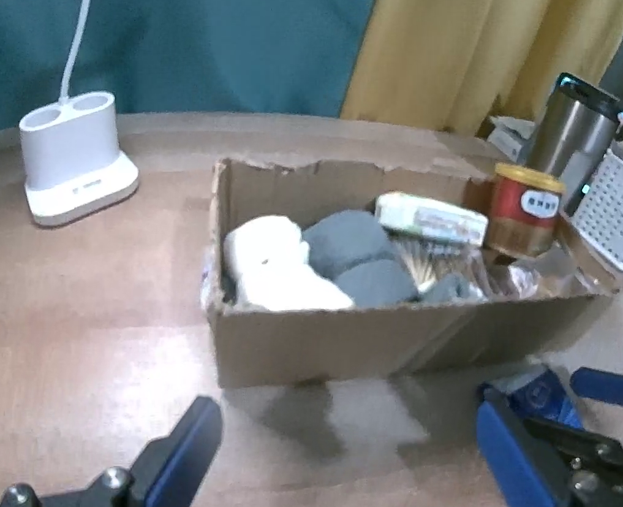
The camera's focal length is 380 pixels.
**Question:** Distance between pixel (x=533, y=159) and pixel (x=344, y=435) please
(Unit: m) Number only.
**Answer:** 0.389

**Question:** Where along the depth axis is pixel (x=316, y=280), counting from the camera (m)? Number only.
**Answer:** 0.181

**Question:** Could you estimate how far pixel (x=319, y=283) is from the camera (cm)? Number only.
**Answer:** 17.9

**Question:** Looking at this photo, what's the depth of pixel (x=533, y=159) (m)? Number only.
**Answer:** 0.385

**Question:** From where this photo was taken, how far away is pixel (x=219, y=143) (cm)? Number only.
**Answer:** 38.4

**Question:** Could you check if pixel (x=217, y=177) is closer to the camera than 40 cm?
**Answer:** yes

